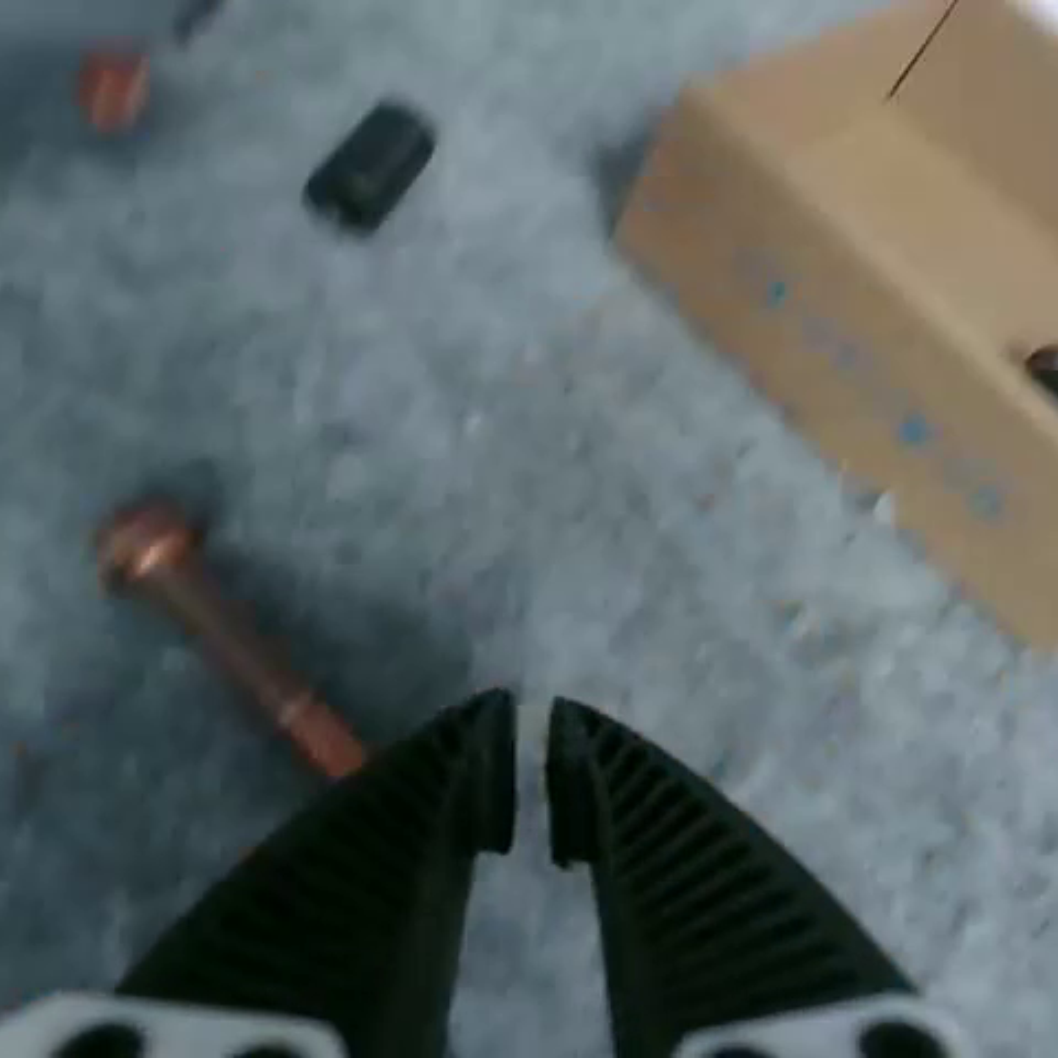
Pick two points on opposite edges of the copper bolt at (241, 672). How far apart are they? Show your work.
Actual size: about 5.2 cm
Endpoints: (118, 514), (311, 762)
Size in the image = sqrt((311 - 118)^2 + (762 - 514)^2) = 314 px
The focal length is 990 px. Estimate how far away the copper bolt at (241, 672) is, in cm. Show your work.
Depth = focal length * actual size / size in the image = 990 * 5.2 / 314 = 16.4 cm
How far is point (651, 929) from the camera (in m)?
0.090
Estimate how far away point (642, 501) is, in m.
0.215
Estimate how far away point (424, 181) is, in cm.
24.2
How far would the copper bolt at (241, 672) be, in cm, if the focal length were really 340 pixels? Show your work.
Depth = focal length * actual size / size in the image = 340 * 5.2 / 314 = 5.6 cm
